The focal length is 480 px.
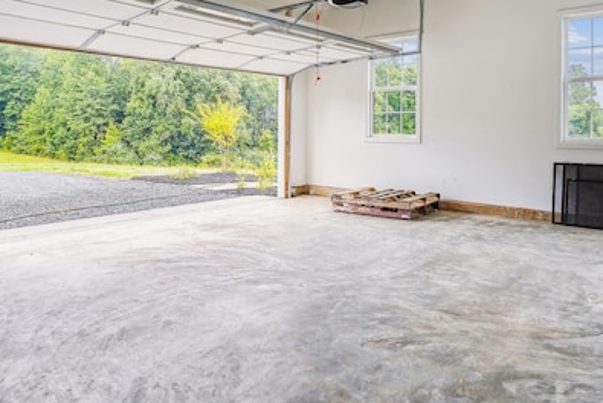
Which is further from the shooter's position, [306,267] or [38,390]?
[306,267]

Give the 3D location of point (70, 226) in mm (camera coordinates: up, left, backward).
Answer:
(-309, 2965, -6084)

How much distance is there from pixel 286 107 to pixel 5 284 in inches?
240

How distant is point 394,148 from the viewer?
824 cm

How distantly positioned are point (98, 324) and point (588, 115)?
256 inches

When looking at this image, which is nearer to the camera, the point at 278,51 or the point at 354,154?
the point at 278,51

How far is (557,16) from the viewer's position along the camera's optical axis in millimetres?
6472

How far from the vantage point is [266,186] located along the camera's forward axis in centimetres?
1134

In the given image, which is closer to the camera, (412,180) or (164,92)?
(412,180)

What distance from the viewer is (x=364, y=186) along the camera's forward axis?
866 cm

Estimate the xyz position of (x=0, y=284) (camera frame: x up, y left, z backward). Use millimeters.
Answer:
(-650, 2390, -3788)

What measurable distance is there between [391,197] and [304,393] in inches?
210

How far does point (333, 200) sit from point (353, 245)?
234cm

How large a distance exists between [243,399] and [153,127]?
13629mm

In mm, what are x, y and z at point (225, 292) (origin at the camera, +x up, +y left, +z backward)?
(-681, 589, -3709)

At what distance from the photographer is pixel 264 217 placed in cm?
700

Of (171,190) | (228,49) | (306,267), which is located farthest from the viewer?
(171,190)

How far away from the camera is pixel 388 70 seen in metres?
8.25

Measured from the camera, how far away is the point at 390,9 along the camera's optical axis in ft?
26.2

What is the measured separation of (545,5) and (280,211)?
191 inches

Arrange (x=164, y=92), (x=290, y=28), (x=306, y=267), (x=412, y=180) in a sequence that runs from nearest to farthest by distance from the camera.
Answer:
(x=306, y=267)
(x=290, y=28)
(x=412, y=180)
(x=164, y=92)

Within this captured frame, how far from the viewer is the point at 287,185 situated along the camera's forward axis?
9.14 meters

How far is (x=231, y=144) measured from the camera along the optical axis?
14.0 metres
